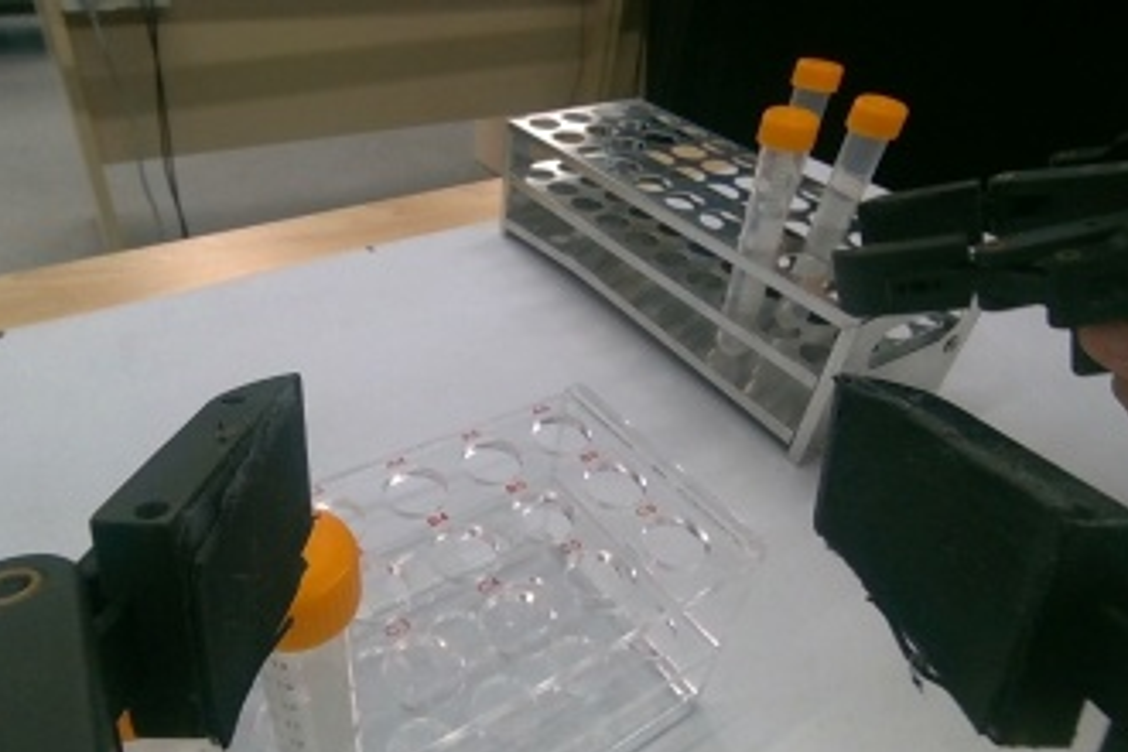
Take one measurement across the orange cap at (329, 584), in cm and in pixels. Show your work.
Physical size ≈ 1.8 cm
Edge pixels: (312, 647), (344, 529)
Size in the image = √((344 - 312)² + (647 - 529)²) = 122 px
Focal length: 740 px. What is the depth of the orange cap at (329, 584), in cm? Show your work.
Distance from the camera = focal length × physical size / size in the image = 740 × 1.8 / 122 = 10.9 cm
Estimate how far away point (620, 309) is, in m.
0.387
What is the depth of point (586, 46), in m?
1.696
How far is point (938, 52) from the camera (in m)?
1.017
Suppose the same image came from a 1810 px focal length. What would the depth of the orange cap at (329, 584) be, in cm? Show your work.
Distance from the camera = focal length × physical size / size in the image = 1810 × 1.8 / 122 = 26.7 cm
